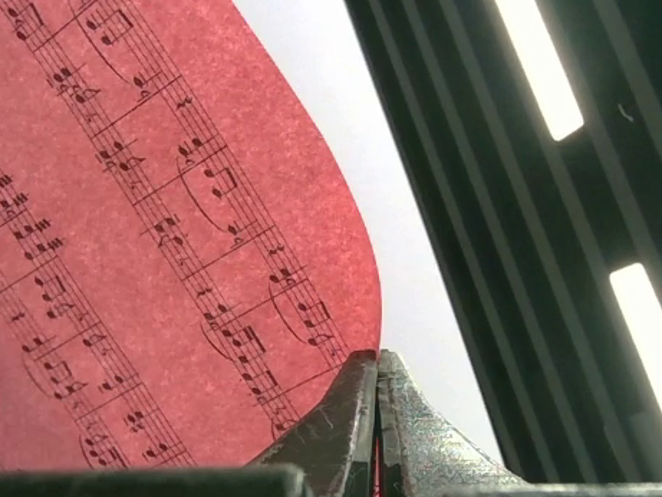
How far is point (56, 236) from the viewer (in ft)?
0.530

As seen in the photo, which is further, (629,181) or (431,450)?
(629,181)

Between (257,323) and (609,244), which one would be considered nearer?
(257,323)

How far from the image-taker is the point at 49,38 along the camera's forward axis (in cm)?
15.3

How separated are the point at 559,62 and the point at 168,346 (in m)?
1.569

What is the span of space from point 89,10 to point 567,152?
1.525m

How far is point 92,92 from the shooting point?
0.504 feet

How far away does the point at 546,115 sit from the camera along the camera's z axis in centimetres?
155.7

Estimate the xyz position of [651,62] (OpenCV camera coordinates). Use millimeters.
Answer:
(707, -411, 1339)

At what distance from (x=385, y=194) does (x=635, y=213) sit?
31.61 inches

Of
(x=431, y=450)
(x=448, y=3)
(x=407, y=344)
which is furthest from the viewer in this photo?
(x=448, y=3)

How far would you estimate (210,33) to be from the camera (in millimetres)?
146

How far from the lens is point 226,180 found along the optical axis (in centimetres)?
14.9

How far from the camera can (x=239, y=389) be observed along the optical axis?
154mm

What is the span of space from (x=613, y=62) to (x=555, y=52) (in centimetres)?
15.5

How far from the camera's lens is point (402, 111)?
1.969 metres

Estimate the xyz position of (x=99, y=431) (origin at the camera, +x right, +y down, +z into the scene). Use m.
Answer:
(-0.059, 0.047, 0.163)

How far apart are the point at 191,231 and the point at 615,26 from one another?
148.3 cm

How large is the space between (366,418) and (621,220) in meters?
1.524

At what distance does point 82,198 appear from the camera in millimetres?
159

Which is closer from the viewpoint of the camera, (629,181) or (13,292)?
(13,292)

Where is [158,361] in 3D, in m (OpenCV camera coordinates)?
(-0.043, 0.028, 0.158)

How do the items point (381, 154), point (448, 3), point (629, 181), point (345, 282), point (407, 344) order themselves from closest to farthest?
point (345, 282), point (407, 344), point (381, 154), point (629, 181), point (448, 3)
